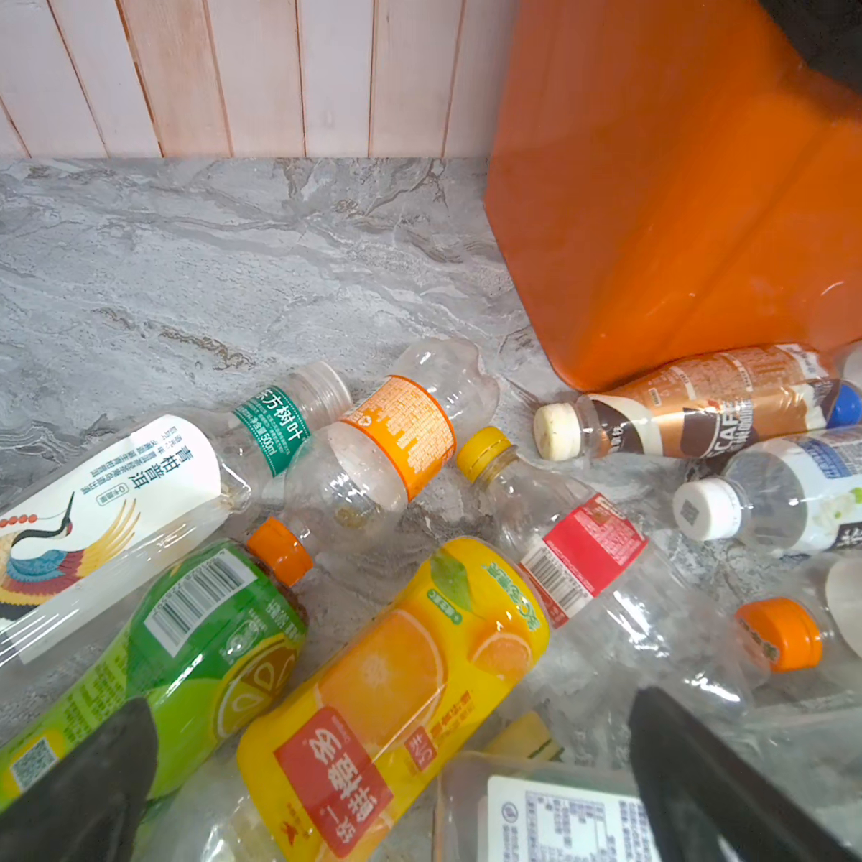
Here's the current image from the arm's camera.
how far the yellow orange-juice bottle seen at (337, 761) from gripper fingers
In metres, please. -> Around 0.090 m to the yellow orange-juice bottle seen at (337, 761).
